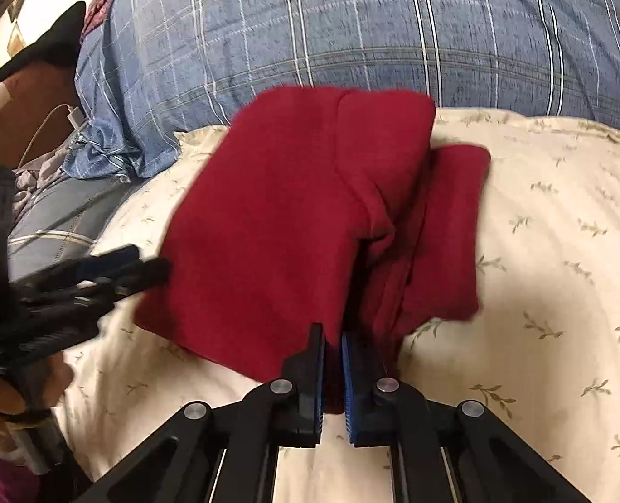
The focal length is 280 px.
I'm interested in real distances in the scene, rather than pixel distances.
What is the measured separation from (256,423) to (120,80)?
2.211ft

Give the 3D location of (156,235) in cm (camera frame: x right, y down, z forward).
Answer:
(-18.1, -2.0, 29.3)

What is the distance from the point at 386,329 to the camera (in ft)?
0.43

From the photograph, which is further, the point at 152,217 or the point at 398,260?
the point at 152,217

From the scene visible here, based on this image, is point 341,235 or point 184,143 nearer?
point 341,235

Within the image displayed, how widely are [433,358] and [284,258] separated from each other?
0.312 feet

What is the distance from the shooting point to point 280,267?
0.15m

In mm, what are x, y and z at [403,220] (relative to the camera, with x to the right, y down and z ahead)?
(53, -18, 153)

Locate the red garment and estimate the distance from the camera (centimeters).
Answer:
[306, 221], 15.6 centimeters

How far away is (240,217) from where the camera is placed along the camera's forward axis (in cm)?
17.1

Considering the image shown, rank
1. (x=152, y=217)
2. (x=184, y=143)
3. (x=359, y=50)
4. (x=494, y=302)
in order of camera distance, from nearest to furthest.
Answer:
(x=494, y=302) → (x=359, y=50) → (x=152, y=217) → (x=184, y=143)

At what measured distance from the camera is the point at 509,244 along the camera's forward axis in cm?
14.5

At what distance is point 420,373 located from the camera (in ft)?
0.40

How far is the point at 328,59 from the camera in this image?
288mm

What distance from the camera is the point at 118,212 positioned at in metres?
0.43

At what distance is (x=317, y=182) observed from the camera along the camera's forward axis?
0.551ft

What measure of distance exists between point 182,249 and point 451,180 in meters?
0.19
